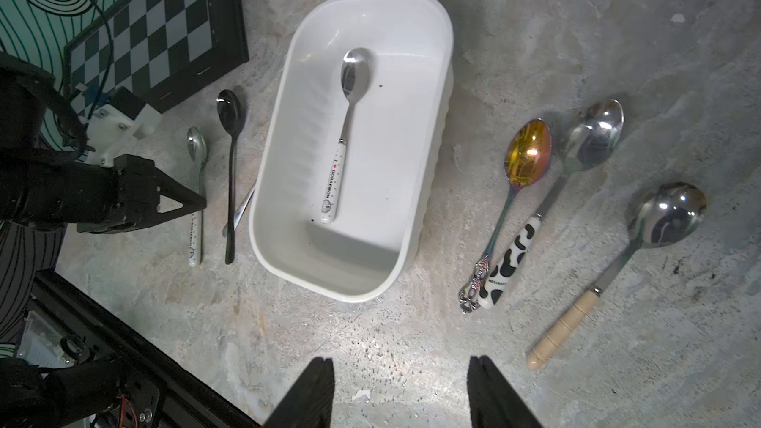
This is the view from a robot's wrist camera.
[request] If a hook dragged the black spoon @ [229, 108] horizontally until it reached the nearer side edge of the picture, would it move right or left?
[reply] Left
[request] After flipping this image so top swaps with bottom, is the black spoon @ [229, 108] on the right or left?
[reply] Left
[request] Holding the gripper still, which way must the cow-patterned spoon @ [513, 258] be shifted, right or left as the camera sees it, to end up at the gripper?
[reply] Left
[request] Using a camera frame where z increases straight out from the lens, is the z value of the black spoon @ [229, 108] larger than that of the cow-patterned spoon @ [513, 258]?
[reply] Yes
